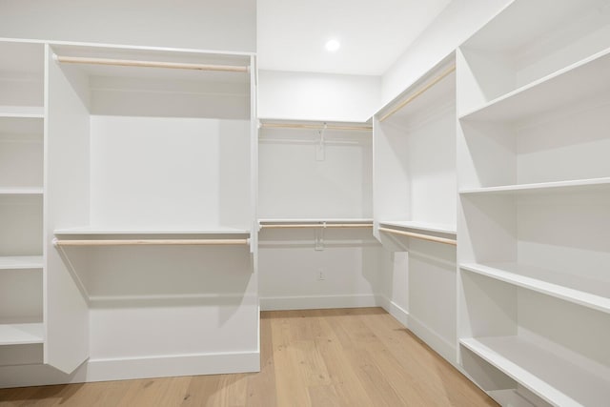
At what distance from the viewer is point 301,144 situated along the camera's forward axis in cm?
336

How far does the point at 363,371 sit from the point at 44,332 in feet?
6.22

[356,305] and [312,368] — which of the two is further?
[356,305]

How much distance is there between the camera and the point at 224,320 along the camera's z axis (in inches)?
82.0

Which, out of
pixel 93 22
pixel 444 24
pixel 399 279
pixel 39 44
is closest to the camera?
pixel 39 44

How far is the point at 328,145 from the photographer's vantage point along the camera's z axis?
3391mm

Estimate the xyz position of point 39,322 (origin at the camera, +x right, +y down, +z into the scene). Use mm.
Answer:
(-1596, 716, 1884)

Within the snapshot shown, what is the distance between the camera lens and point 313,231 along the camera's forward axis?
3.36m

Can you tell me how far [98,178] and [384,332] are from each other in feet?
8.33

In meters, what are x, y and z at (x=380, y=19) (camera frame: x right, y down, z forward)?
(0.61, -1.49, 2.54)

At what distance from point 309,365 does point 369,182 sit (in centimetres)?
199

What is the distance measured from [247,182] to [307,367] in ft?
4.39

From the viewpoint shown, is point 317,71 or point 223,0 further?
point 317,71

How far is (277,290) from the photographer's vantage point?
3.34 meters

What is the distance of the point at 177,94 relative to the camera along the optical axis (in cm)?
211

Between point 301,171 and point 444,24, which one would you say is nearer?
point 444,24

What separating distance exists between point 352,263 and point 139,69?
2.63 meters

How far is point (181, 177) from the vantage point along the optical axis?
83.6 inches

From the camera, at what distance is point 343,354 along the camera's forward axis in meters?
2.35

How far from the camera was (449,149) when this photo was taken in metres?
2.31

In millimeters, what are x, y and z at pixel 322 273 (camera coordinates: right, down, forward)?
(191, 754, 3396)

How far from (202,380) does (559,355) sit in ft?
6.34

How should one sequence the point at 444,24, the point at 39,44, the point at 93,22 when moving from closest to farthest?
the point at 39,44, the point at 93,22, the point at 444,24
